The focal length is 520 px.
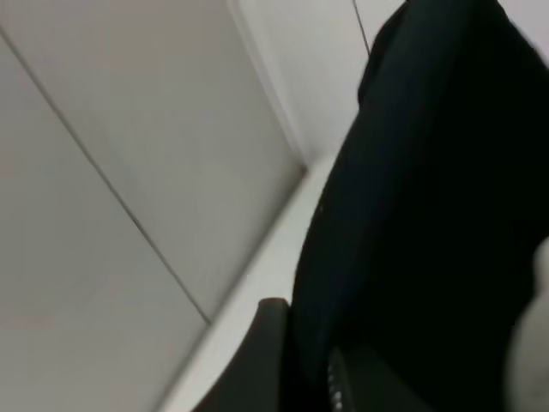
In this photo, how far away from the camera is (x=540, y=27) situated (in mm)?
625

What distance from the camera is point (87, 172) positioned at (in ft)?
1.96

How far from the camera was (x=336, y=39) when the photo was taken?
2.476 feet

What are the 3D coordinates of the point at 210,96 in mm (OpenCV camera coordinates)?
(-91, -154, 756)

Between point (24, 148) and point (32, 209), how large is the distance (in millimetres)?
63

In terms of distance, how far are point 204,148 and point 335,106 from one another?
9.27 inches

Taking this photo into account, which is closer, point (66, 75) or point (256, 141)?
point (66, 75)

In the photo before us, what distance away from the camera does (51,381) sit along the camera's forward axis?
1.876ft

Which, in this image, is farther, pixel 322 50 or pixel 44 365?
pixel 322 50

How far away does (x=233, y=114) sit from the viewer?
0.80m

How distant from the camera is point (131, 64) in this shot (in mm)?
642

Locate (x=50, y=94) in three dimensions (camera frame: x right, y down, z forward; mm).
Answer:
(-236, -114, 557)

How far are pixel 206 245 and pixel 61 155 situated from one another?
25.8 centimetres

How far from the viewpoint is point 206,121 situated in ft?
2.46

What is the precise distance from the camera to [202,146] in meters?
0.75

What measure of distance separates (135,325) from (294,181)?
1.312 feet

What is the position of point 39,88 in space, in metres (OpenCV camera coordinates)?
(-0.243, -0.119, 0.547)

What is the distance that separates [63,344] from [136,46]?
36.1 cm

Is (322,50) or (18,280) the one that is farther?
(322,50)

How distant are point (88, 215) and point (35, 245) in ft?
0.22

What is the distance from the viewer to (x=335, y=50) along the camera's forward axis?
2.522 feet
